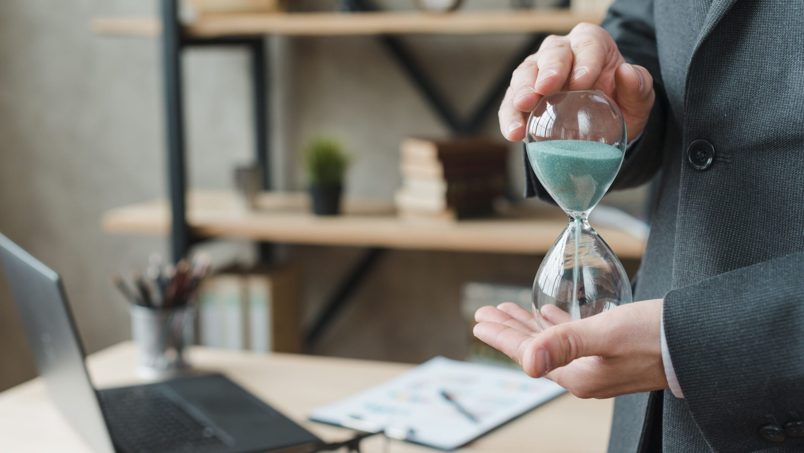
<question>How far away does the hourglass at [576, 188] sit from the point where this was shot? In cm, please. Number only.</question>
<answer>89.6</answer>
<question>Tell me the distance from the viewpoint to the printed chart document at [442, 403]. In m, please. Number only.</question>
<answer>1.353</answer>
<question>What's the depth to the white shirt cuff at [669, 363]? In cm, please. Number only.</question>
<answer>86.6</answer>
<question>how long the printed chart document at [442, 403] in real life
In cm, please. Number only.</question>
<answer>30.1</answer>
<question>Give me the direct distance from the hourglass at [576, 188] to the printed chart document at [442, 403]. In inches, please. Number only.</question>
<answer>20.6</answer>
